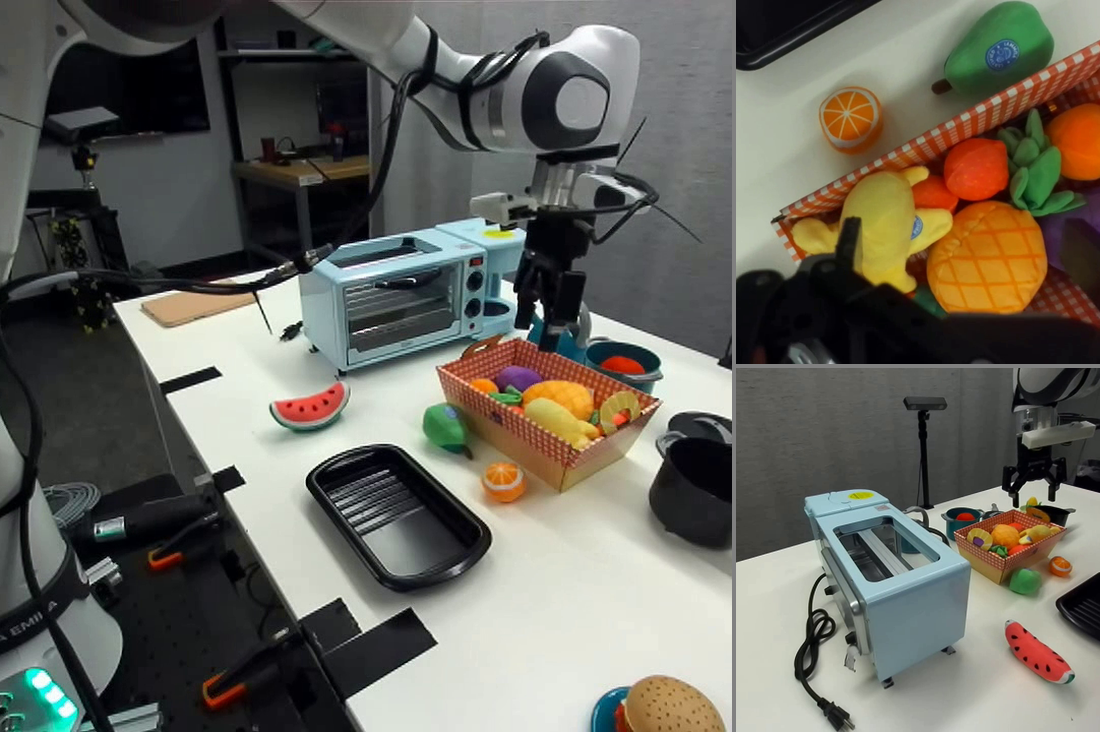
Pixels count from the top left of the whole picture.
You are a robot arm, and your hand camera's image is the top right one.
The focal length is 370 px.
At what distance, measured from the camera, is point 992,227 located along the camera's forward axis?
27.0 cm

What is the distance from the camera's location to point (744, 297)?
97 mm

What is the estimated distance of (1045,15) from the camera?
0.314 metres

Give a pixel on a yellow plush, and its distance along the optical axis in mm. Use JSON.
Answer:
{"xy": [882, 212], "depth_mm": 234}

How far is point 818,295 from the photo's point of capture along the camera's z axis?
0.354 ft

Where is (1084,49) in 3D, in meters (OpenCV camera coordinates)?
(0.099, -0.079, 0.230)

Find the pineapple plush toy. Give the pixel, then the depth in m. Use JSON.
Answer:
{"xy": [988, 257], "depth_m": 0.263}

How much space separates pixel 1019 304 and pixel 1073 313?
4.6cm

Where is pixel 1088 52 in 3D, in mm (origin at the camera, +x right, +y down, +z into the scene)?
(101, -77, 229)

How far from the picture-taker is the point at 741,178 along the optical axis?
35.0 centimetres

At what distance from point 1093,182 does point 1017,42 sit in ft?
0.429

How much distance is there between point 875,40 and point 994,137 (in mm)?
133

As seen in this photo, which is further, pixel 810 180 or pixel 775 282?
pixel 810 180

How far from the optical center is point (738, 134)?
0.343 m

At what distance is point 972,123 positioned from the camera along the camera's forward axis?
0.835 ft

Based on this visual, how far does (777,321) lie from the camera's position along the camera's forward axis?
0.323 ft

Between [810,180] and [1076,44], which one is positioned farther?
[810,180]

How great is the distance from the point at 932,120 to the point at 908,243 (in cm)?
12.1

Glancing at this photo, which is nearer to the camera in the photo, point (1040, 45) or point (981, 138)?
point (1040, 45)
